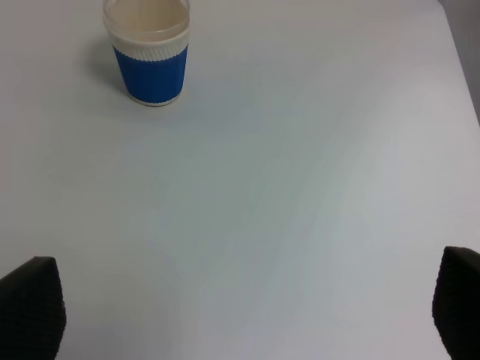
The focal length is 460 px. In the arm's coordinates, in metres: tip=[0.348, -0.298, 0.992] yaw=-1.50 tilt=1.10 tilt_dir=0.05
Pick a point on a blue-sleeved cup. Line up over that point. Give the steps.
Blue-sleeved cup: at (148, 51)
Spot straight below the gripper: below the image
Error right in the image ≈ -0.058 m
Error up in the image ≈ 0.222 m
Image right, in the arm's axes = (cos(yaw), sin(yaw)) = (cos(-1.50), sin(-1.50)) = (0.071, -0.997)
Image up, in the arm's axes = (-sin(yaw), cos(yaw)) = (0.997, 0.071)
Move = error right · image right + error up · image up = -0.058 · (0.071, -0.997) + 0.222 · (0.997, 0.071) = (0.217, 0.074) m
New position = tip + move = (0.348, -0.298) + (0.217, 0.074) = (0.565, -0.224) m
Length of the move = √(0.217² + 0.074²) = 0.229 m
Lined up before the move (within 0.02 m)? 0.229 ≥ 0.02, so no
